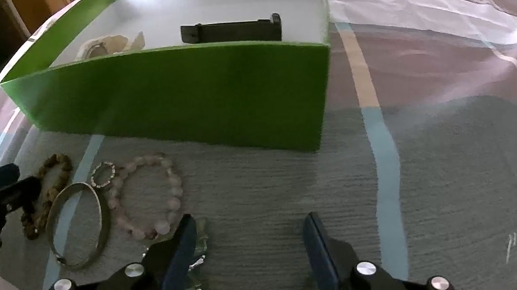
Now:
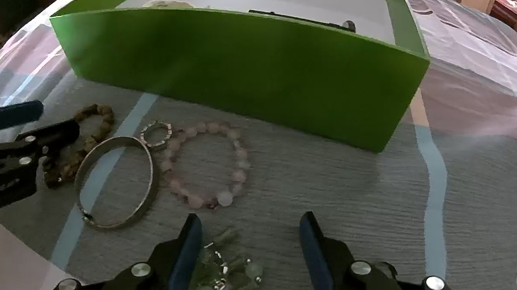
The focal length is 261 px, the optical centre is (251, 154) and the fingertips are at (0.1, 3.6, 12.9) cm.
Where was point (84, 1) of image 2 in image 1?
[30, 58]
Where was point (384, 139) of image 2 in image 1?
[314, 135]
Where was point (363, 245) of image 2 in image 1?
[297, 255]
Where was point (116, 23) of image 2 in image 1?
[55, 78]
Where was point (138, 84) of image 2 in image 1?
[87, 128]
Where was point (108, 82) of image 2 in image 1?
[63, 130]
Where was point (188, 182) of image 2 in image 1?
[133, 217]
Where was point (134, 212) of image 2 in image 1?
[94, 250]
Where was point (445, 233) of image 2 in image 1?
[405, 224]
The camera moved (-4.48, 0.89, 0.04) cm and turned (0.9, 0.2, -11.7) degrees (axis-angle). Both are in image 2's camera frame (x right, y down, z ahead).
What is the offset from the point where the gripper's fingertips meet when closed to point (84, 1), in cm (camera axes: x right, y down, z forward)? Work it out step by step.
Match in image 1: (30, 58)
Lens distortion: too large to triangulate
Depth: about 17.8 cm
Right of the camera: about -15.8 cm
Down from the camera: about -14.6 cm
Offset = (right, down, depth) - fingertips = (-15.8, -14.6, 17.8) - (0.1, 3.6, 12.9) = (-15.9, -18.2, 4.9) cm
Would the fingertips close on that exact spot? no
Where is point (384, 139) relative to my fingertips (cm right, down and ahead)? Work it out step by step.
Match in image 1: (314, 135)
Lens distortion: too large to triangulate
Depth: about 14.0 cm
Right of the camera: about 7.9 cm
Down from the camera: about -0.9 cm
Offset = (right, down, depth) - fingertips = (7.9, -0.9, 14.0) - (0.1, 3.6, 12.9) = (7.8, -4.5, 1.1) cm
Would the fingertips close on that exact spot? no
